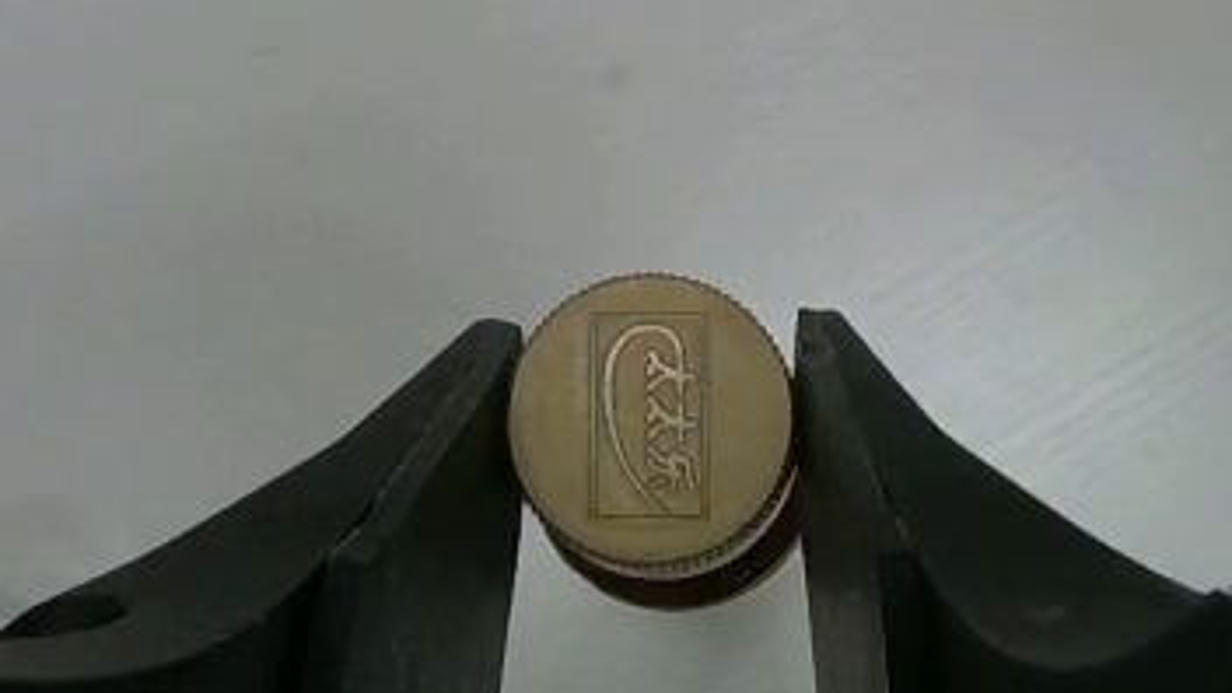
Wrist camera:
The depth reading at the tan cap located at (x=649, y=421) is 124mm.
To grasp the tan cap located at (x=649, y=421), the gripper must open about 25mm.
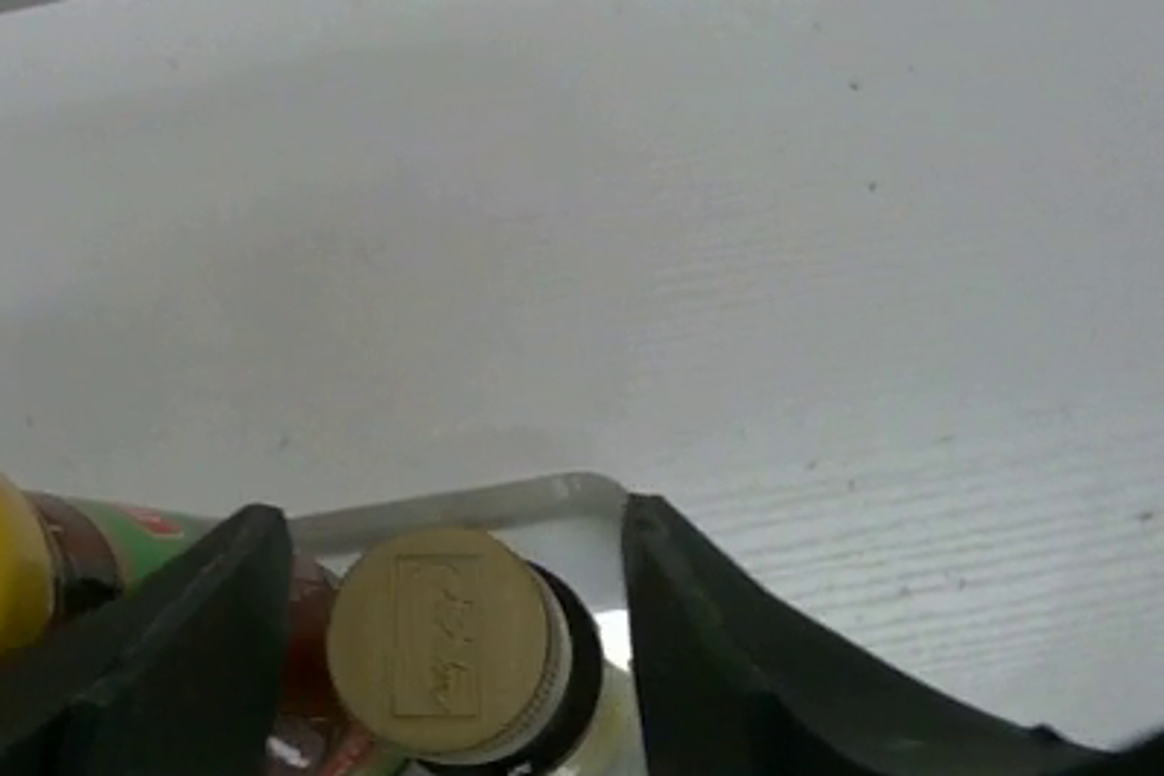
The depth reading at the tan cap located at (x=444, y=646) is 123mm.
